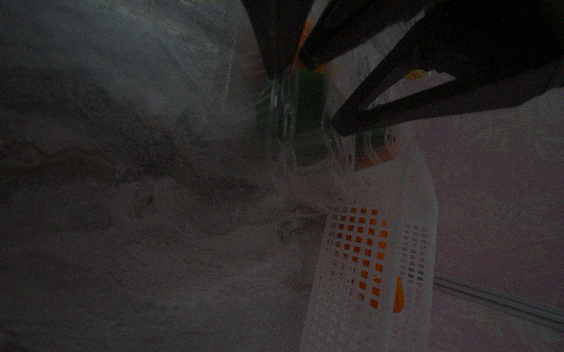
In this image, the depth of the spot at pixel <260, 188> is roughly 20cm.
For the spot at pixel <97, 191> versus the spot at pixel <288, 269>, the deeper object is the spot at pixel <288, 269>.
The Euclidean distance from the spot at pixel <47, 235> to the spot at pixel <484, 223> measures 86cm.
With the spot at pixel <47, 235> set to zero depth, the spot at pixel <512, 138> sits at 43cm.
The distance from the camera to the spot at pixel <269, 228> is 21cm.
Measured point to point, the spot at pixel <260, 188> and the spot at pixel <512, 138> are 73cm apart.
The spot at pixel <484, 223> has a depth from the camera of 58cm.
